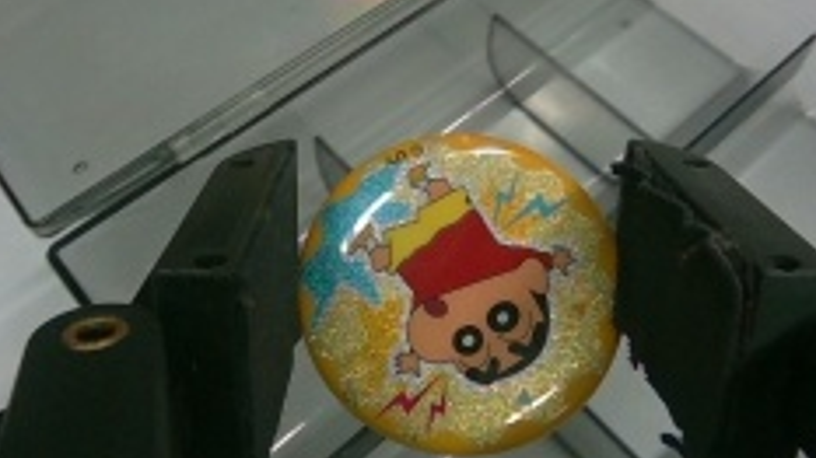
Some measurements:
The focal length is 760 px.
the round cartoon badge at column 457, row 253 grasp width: 1.4 inches
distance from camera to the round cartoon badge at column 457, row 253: 3.6 inches
